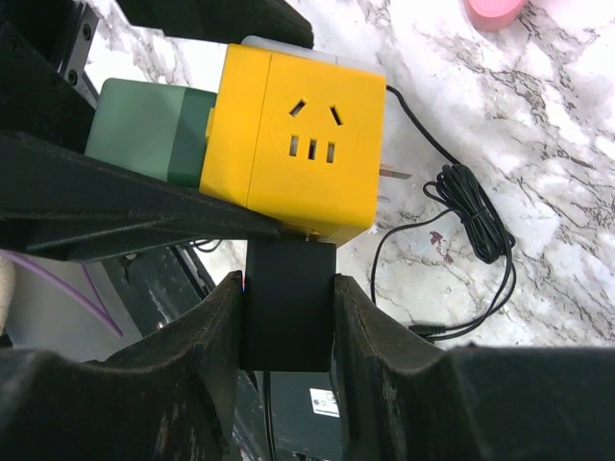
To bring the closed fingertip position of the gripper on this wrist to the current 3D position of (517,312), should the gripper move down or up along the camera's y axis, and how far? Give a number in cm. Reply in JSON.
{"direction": "down", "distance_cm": 3.2}

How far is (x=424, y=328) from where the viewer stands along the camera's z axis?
273 millimetres

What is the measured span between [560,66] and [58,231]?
25.6 cm

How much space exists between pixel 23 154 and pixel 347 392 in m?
0.100

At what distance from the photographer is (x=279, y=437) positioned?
13.15 inches

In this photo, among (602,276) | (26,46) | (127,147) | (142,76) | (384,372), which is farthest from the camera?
(142,76)

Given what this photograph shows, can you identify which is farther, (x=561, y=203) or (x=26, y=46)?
(x=561, y=203)

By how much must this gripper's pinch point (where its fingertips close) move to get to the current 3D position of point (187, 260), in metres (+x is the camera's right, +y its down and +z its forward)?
(-0.126, 0.010, 0.254)

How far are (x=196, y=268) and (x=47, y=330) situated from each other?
1.292 feet

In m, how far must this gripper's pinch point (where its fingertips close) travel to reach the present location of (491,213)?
0.148

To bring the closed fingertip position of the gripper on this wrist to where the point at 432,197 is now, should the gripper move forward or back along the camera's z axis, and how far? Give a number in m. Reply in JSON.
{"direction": "forward", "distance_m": 0.108}

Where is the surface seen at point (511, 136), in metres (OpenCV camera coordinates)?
(0.122, -0.059, 0.227)

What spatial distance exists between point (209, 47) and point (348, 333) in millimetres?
328

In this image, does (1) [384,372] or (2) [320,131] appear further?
(2) [320,131]

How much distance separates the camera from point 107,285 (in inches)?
19.23

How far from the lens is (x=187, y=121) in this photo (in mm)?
139

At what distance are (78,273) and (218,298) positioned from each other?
505mm

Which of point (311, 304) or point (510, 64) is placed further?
point (510, 64)

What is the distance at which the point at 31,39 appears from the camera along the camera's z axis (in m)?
0.131

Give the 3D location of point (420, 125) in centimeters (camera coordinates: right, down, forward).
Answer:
(7.4, -7.3, 25.2)

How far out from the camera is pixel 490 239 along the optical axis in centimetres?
23.1

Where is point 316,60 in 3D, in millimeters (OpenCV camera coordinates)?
(2, -61, 133)

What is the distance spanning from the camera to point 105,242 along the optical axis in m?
0.134

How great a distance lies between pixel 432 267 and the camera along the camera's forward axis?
26.5cm

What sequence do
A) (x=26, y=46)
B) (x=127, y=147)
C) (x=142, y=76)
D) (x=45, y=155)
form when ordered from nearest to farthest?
(x=45, y=155) < (x=26, y=46) < (x=127, y=147) < (x=142, y=76)

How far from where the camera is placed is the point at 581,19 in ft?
0.662

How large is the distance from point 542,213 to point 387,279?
0.111 m
